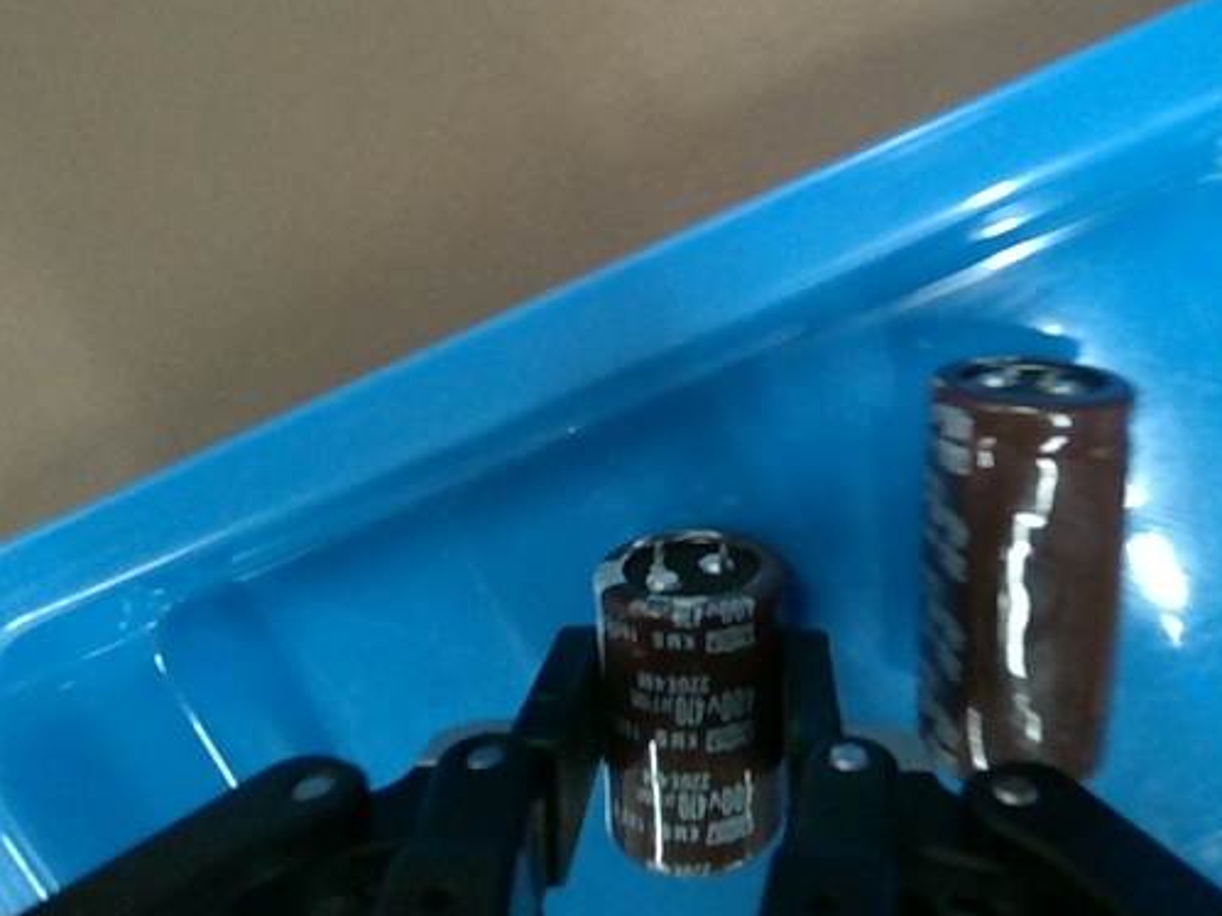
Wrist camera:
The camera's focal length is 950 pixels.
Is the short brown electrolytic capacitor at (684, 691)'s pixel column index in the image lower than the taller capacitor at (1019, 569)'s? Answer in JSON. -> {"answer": "yes"}
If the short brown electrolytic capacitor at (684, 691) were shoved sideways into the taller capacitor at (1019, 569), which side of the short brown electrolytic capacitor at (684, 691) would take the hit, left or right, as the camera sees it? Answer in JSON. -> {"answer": "right"}
